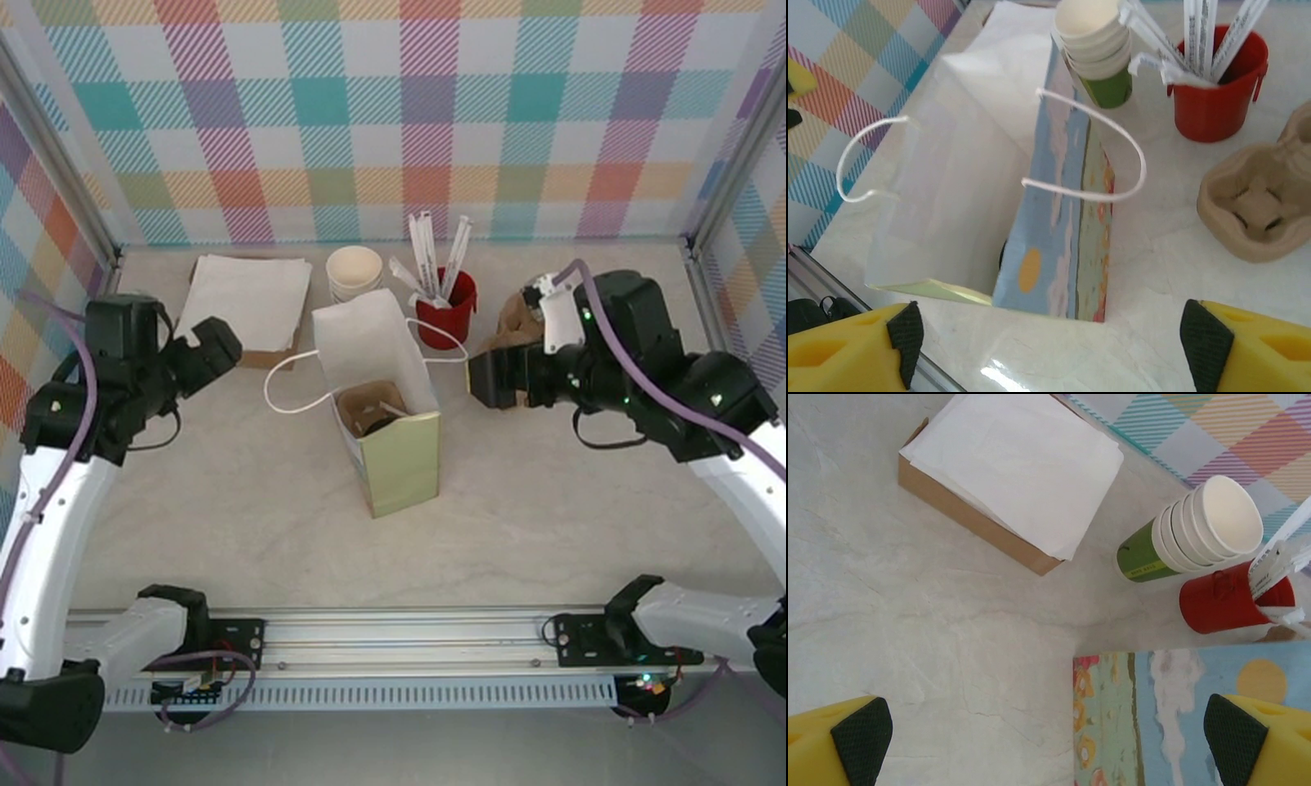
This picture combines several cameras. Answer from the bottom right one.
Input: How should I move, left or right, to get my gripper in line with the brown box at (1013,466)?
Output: Left.
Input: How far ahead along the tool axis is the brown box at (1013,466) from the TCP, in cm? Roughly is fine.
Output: 32cm.
